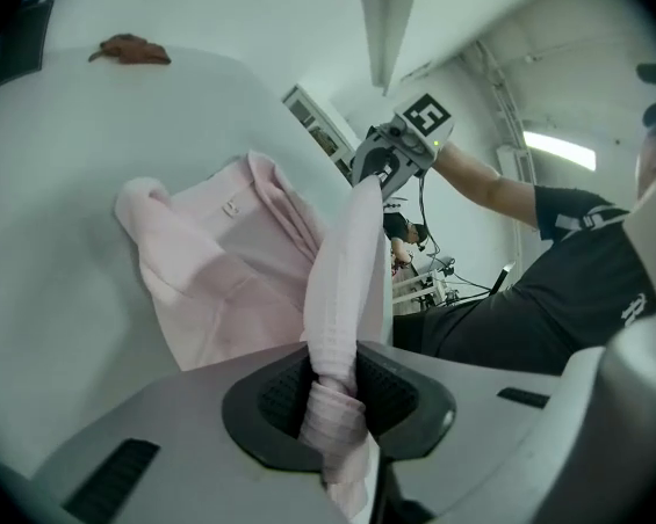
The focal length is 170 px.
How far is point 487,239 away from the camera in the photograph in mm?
3121

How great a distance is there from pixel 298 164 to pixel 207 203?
0.313 meters

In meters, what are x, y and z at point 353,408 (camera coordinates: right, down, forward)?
(0.014, 0.085, 0.084)

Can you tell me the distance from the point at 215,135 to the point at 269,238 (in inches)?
8.51

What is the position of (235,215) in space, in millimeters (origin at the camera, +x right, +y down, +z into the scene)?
(-125, -63, 216)

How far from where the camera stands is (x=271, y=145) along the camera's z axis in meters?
0.360

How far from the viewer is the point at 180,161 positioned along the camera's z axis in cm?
17.3

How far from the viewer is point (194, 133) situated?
0.653ft

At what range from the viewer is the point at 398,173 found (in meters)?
0.248

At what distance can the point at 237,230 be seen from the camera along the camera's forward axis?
0.692ft

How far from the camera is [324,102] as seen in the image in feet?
3.759

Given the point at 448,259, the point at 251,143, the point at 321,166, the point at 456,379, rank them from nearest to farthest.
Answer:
the point at 456,379 < the point at 251,143 < the point at 321,166 < the point at 448,259

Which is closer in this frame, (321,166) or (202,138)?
(202,138)

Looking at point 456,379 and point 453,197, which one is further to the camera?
point 453,197

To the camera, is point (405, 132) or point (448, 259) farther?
point (448, 259)

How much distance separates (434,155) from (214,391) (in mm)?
337

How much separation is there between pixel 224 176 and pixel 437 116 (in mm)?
318

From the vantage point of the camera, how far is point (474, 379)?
0.167 feet

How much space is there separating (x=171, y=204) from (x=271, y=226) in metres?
0.134

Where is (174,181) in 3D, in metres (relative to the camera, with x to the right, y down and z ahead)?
(-0.185, -0.096, 0.161)

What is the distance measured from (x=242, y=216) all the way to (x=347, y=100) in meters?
2.645

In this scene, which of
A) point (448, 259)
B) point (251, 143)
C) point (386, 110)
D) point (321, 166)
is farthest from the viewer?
point (448, 259)

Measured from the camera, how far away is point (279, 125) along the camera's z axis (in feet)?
1.403
